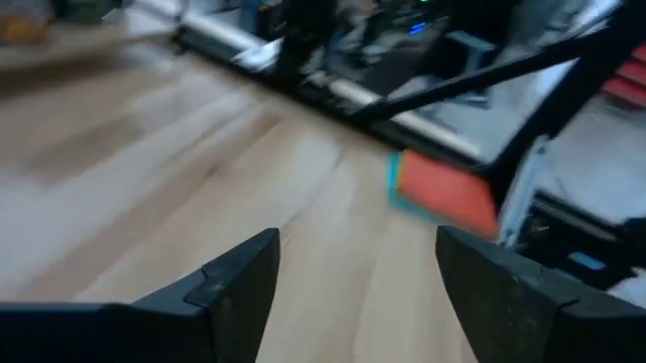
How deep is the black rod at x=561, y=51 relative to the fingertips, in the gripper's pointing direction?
About 31.4cm.
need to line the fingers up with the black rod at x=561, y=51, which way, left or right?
Right.
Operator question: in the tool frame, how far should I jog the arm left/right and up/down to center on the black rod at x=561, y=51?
26.7cm right, 7.2cm up.
